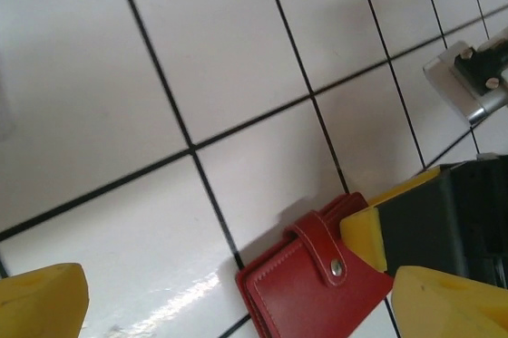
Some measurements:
Sliding the camera sideways to get the silver stud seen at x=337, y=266 out of the shot quickest, which way should it move, left or right? Answer: left
Which edge of the silver stud, left or right as the camera sees it, should a person grab to hold it at the end farthest from the gripper? Answer: right
